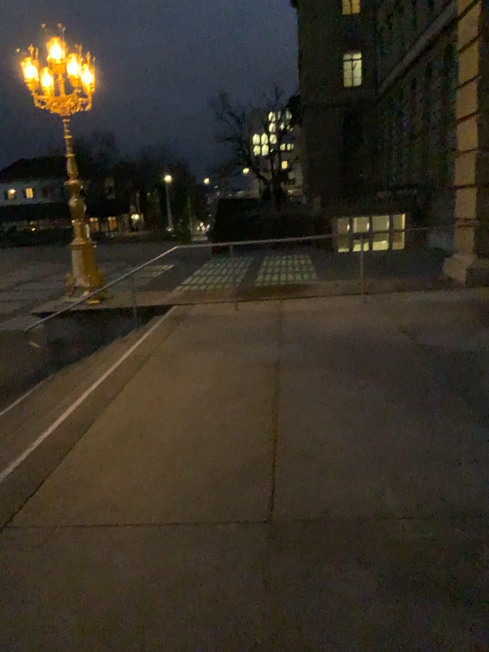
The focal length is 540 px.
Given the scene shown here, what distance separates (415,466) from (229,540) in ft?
3.93

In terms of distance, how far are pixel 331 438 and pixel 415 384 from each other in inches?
46.8

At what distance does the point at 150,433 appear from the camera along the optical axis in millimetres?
3854

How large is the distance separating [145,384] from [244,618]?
3.02 meters

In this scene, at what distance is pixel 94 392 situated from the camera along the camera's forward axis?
4.96m

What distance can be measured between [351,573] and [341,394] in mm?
2126

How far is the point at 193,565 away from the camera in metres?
2.40

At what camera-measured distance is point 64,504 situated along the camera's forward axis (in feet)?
9.82

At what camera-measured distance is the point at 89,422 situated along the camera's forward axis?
414 centimetres

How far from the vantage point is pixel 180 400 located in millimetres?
4441

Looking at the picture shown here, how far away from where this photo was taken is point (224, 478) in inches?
124

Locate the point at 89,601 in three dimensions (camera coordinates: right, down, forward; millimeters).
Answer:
(-632, 1156, 2225)

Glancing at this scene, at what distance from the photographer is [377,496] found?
2832 mm

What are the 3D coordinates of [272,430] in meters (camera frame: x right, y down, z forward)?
(0.20, 0.77, 3.76)

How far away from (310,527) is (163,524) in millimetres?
740

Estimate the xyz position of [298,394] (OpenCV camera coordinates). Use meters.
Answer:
(0.44, 0.61, 4.38)

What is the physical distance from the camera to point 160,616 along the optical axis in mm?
2109

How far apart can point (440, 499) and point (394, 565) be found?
0.60 m
